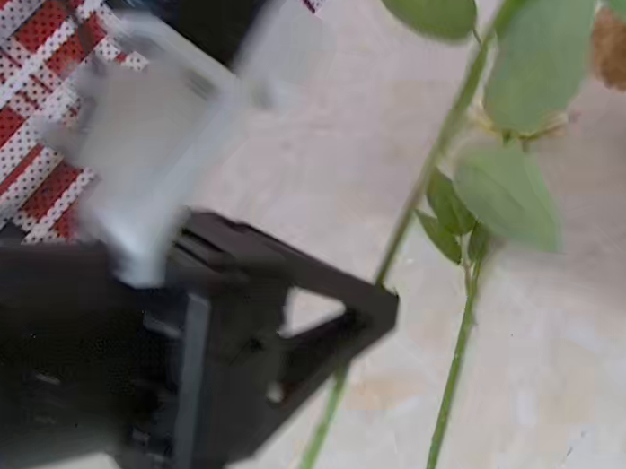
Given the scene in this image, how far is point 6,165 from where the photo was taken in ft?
2.22

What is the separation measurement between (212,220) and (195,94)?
0.04 metres

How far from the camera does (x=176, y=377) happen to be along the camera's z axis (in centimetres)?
17.4

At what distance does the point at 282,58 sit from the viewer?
7.51 inches

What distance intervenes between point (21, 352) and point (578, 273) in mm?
329

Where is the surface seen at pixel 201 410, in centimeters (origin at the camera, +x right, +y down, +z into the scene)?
(-2.5, 4.1, 17.0)

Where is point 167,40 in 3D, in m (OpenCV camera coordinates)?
(-0.035, -0.048, 0.175)

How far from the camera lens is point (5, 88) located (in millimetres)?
658

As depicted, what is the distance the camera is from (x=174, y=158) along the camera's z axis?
0.18 meters

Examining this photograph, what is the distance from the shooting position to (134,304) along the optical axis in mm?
183

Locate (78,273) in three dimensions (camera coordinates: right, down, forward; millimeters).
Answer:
(-57, 9, 181)

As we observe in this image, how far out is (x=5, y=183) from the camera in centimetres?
68.1

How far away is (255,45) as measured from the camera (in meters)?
0.18

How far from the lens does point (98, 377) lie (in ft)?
0.58

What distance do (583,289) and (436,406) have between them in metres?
0.12
